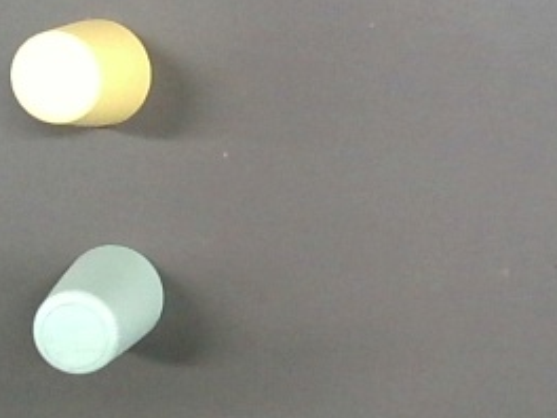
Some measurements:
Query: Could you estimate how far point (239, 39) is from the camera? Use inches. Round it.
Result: around 23 inches
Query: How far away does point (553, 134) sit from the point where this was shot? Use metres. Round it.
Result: around 0.57 metres
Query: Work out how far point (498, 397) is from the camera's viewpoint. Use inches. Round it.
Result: around 24 inches
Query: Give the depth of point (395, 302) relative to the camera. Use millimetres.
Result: around 607 millimetres
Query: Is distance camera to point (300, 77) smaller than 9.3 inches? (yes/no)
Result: no
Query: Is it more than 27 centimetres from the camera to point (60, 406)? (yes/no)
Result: yes
